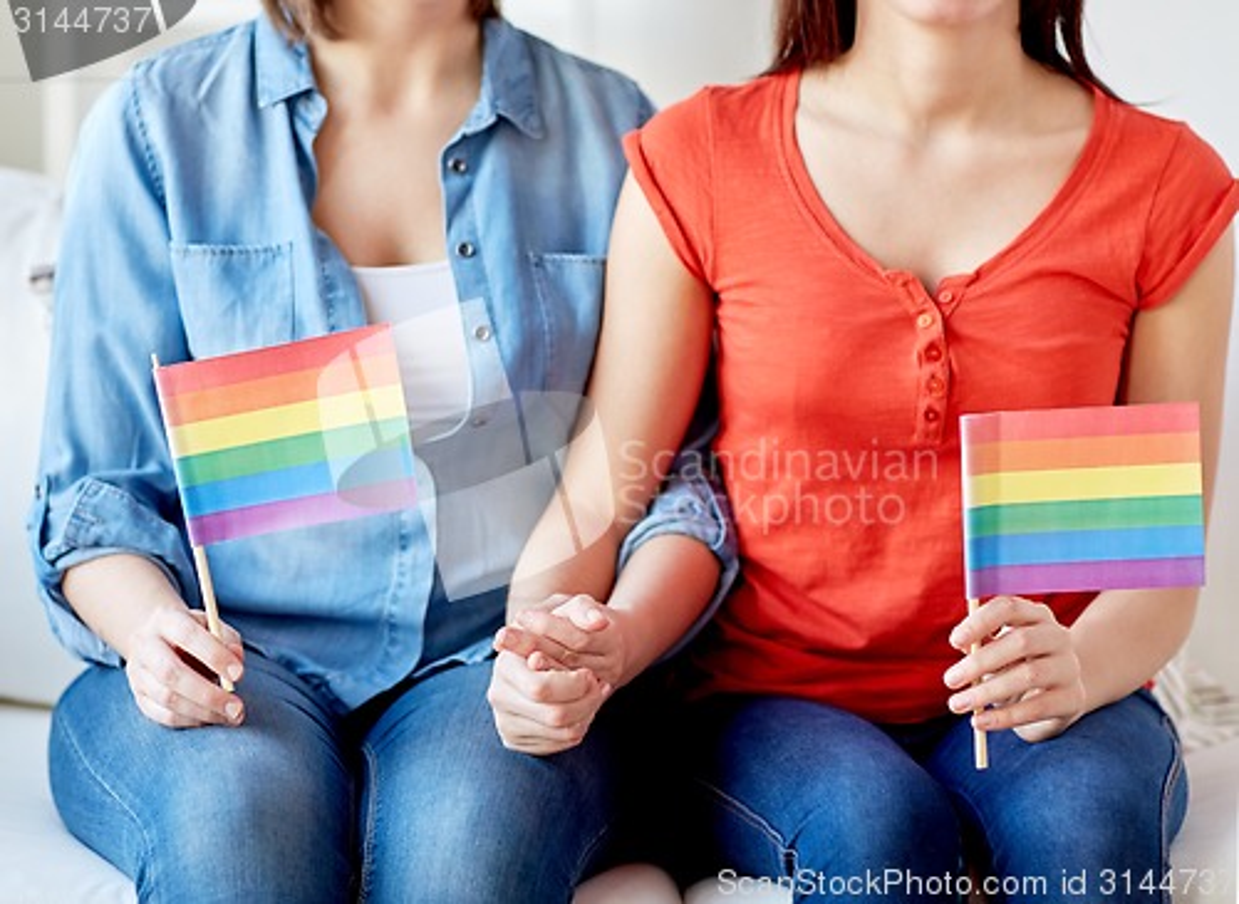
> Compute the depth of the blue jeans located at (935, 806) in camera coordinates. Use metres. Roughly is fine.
1.7 m
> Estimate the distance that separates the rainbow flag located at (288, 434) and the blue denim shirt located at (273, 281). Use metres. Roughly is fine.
0.2 m
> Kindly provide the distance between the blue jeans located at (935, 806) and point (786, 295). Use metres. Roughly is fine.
0.4 m
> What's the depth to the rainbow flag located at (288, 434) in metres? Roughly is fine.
1.8 m
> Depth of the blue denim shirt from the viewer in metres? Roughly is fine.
1.9 m
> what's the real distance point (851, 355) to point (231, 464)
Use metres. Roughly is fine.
0.4 m
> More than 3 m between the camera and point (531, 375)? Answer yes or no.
no
